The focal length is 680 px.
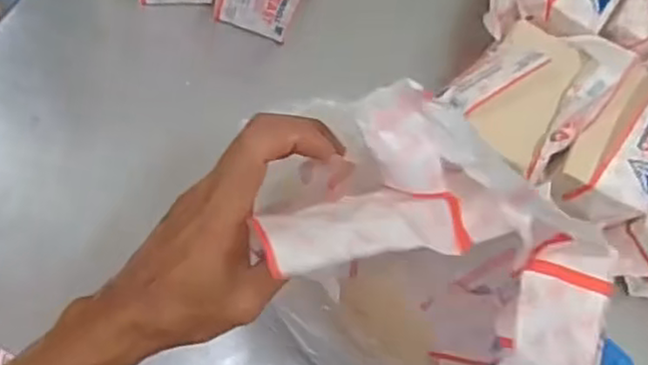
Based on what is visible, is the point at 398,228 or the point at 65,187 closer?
the point at 398,228

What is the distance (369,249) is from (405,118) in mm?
58

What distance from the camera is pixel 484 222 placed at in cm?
31.9

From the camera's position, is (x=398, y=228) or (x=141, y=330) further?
(x=141, y=330)

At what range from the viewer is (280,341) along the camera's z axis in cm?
55.0

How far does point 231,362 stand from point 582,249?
0.304m

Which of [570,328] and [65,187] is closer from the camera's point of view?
[570,328]

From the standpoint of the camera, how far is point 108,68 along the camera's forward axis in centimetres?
56.8

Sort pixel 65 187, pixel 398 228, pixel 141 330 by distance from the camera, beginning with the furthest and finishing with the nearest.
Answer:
pixel 65 187, pixel 141 330, pixel 398 228

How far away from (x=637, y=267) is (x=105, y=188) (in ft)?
1.386

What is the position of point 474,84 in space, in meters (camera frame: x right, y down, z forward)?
(0.110, -0.076, 0.564)

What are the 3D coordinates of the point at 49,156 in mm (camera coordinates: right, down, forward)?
(-231, -22, 543)

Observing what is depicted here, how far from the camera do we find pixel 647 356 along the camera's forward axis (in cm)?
60.2

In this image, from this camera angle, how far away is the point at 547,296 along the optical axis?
304mm

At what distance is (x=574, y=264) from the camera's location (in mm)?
313

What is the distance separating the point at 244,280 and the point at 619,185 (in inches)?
13.73

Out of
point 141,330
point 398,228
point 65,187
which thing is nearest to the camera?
point 398,228

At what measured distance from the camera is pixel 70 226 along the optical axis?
1.732 ft

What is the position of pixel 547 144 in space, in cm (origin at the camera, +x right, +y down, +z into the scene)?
(16.4, -3.0, 57.4)

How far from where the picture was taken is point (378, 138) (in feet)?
1.008

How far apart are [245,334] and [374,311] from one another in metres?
0.113

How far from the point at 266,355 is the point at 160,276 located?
0.771 ft

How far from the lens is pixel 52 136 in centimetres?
54.8
